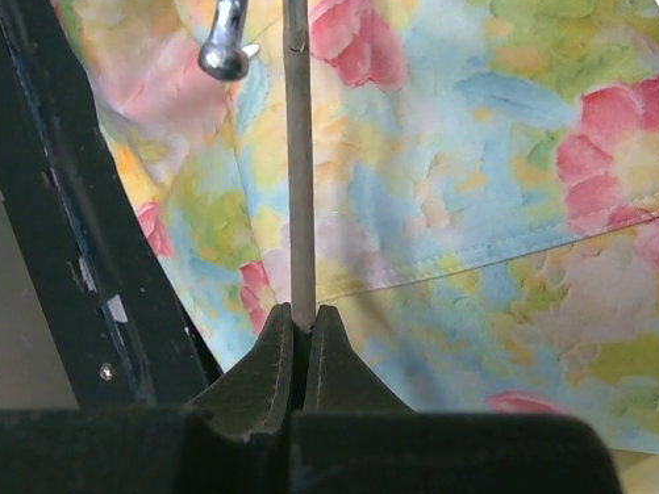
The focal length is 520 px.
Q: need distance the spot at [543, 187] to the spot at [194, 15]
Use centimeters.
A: 13.7 cm
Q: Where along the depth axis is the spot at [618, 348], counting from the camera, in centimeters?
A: 12.9 cm
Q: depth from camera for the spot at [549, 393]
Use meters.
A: 0.137 m
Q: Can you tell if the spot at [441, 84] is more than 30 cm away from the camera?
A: nope
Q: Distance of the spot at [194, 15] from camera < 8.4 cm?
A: nope
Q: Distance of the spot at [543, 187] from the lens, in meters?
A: 0.130 m
